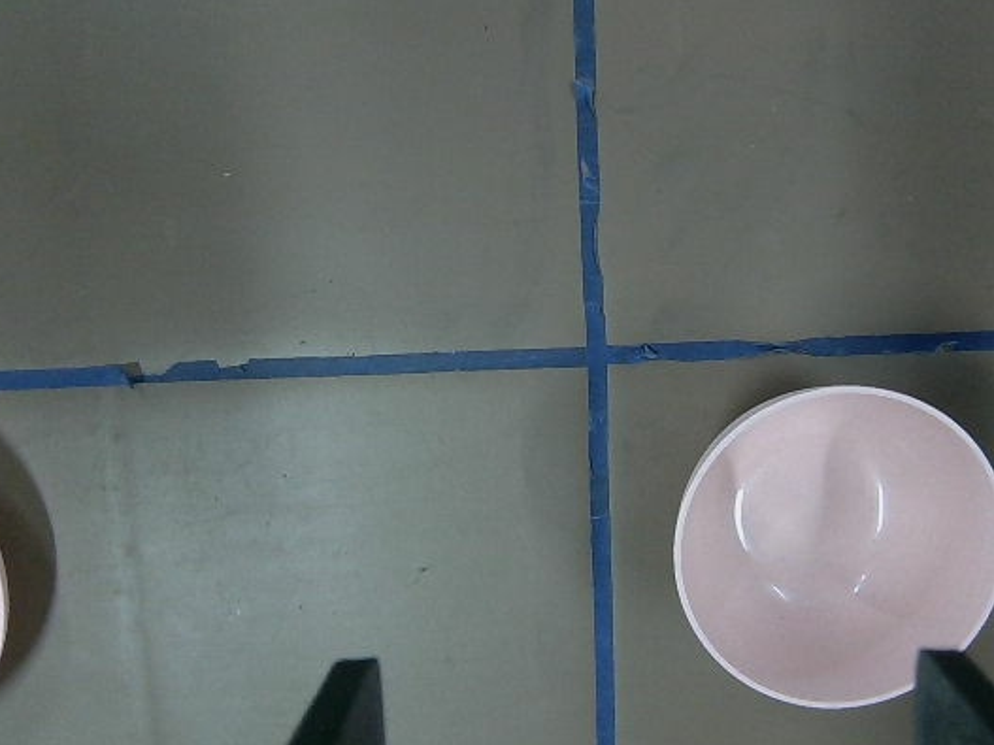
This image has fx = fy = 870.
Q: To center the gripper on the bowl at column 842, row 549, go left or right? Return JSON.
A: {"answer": "right"}
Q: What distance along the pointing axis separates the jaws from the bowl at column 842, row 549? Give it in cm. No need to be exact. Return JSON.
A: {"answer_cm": 29}
